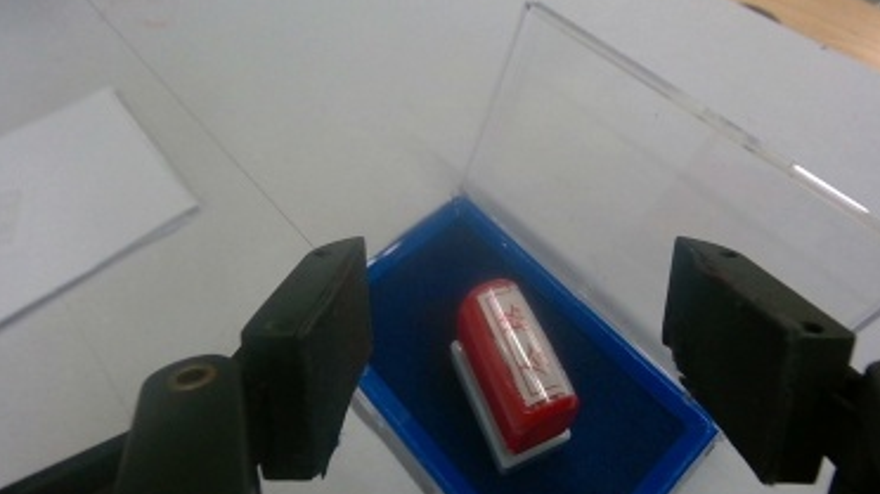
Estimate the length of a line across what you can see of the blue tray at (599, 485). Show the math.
Real size ≈ 8.1 cm
Edge pixels: (431, 478), (585, 307)
Apparent size = √((585 - 431)² + (478 - 307)²) = 230 px
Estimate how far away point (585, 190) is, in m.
0.244
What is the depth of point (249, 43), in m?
0.299
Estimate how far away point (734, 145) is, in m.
0.252
